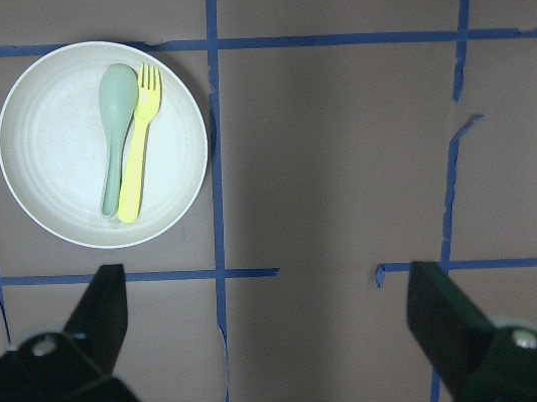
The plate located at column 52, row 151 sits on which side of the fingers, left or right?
Left.
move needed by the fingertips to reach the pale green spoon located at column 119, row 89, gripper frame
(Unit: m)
0.124 m left, 0.045 m up, 0.297 m forward.
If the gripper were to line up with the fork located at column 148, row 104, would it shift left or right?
Left.
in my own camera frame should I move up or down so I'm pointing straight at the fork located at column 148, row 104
Up.
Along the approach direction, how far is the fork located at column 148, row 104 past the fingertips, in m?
0.297 m.
